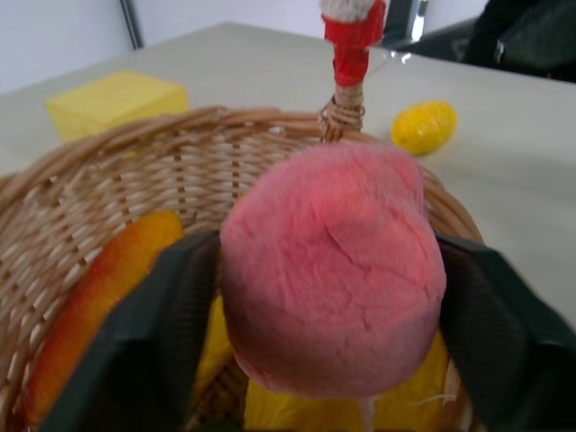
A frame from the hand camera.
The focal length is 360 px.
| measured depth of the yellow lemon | 34.5 centimetres. |
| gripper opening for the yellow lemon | 6.7 centimetres. |
